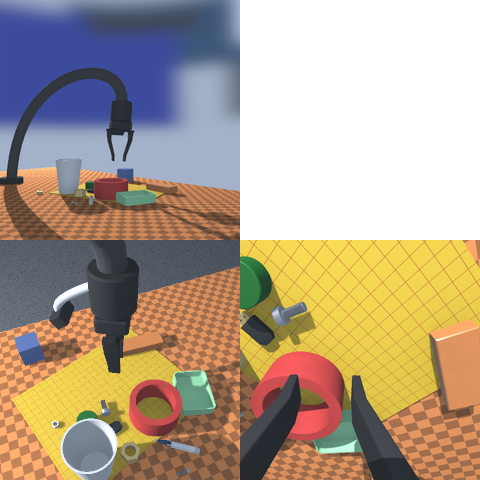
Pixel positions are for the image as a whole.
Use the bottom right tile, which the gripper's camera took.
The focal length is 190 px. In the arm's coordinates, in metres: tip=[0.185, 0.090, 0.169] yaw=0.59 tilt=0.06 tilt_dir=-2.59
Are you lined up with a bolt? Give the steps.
Bolt: pixel (289, 312)
Where the gripper would land: (338, 328)
Offset right in the picture ~ -0.047 m
Offset up in the picture ~ 0.020 m
Picture right, in the arm's axes = (cos(yaw), sin(yaw)) = (cos(0.59), sin(0.59)) = (0.831, 0.556)
Picture up, in the arm's axes = (-sin(yaw), cos(yaw)) = (-0.556, 0.831)
Move = offset right * picture right + offset up * picture up = -0.047 * (0.831, 0.556) + 0.020 * (-0.556, 0.831) = (-0.050, -0.010) m
Goal = tip + move = (0.185, 0.090) + (-0.050, -0.010) = (0.135, 0.080) m
Distance to move = sqrt((-0.050)**2 + (-0.010)**2) = 0.051 m
Lined up (within 0.02 m)? 0.051 >= 0.02, so no
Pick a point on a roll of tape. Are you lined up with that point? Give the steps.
Roll of tape: pixel (310, 378)
Where the gripper would land: (338, 328)
Offset right in the picture ~ -0.023 m
Offset up in the picture ~ -0.034 m
Picture right, in the arm's axes = (cos(yaw), sin(yaw)) = (cos(0.59), sin(0.59)) = (0.831, 0.556)
Picture up, in the arm's axes = (-sin(yaw), cos(yaw)) = (-0.556, 0.831)
Move = offset right * picture right + offset up * picture up = -0.023 * (0.831, 0.556) + (-0.034) * (-0.556, 0.831) = (0.000, -0.041) m
Goal = tip + move = (0.185, 0.090) + (0.000, -0.041) = (0.185, 0.049) m
Distance to move = sqrt(0.000**2 + (-0.041)**2) = 0.041 m
Lined up (within 0.02 m)? 0.041 >= 0.02, so no
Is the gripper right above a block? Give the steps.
Block: pixel (459, 364)
Where the gripper would land: (338, 328)
Offset right in the picture ~ 0.128 m
Offset up in the picture ~ -0.025 m
Picture right, in the arm's axes = (cos(yaw), sin(yaw)) = (cos(0.59), sin(0.59)) = (0.831, 0.556)
Picture up, in the arm's axes = (-sin(yaw), cos(yaw)) = (-0.556, 0.831)
Move = offset right * picture right + offset up * picture up = 0.128 * (0.831, 0.556) + (-0.025) * (-0.556, 0.831) = (0.120, 0.050) m
Goal = tip + move = (0.185, 0.090) + (0.120, 0.050) = (0.305, 0.140) m
Distance to move = sqrt(0.120**2 + 0.050**2) = 0.130 m
Lined up (within 0.02 m)? 0.130 >= 0.02, so no
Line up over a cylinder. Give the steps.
Cylinder: pixel (242, 281)
Where the gripper would land: (338, 328)
Offset right in the picture ~ -0.080 m
Offset up in the picture ~ 0.050 m
Picture right, in the arm's axes = (cos(yaw), sin(yaw)) = (cos(0.59), sin(0.59)) = (0.831, 0.556)
Picture up, in the arm's axes = (-sin(yaw), cos(yaw)) = (-0.556, 0.831)
Move = offset right * picture right + offset up * picture up = -0.080 * (0.831, 0.556) + 0.050 * (-0.556, 0.831) = (-0.094, -0.003) m
Goal = tip + move = (0.185, 0.090) + (-0.094, -0.003) = (0.091, 0.087) m
Distance to move = sqrt((-0.094)**2 + (-0.003)**2) = 0.094 m
Lined up already (within 0.02 m)? 0.094 >= 0.02, so no
